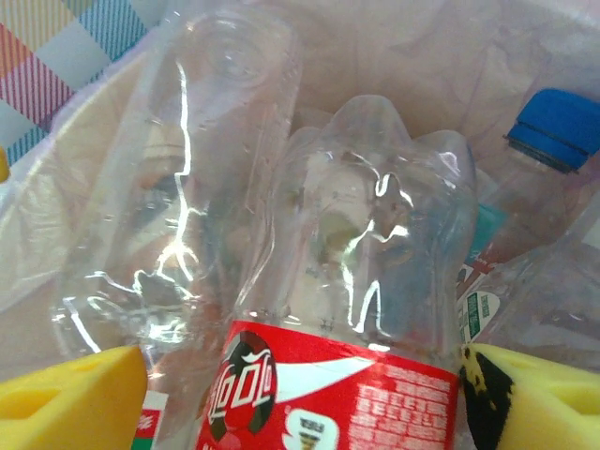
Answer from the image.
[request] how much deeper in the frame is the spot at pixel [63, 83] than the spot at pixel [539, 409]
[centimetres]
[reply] 56.4 cm.
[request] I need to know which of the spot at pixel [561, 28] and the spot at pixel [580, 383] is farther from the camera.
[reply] The spot at pixel [561, 28].
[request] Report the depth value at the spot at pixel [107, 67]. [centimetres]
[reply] 66.4 cm.
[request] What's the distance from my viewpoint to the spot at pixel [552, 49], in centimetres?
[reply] 28.0 cm.
